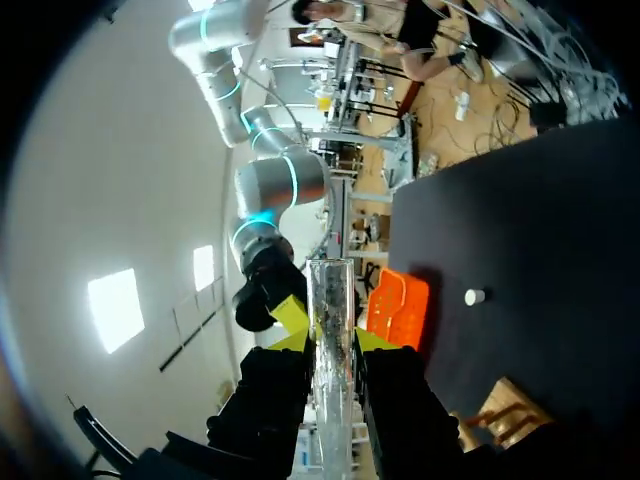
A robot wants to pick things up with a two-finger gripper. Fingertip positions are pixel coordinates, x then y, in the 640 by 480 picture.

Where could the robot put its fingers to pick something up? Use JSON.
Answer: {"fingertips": [[478, 282], [479, 311]]}

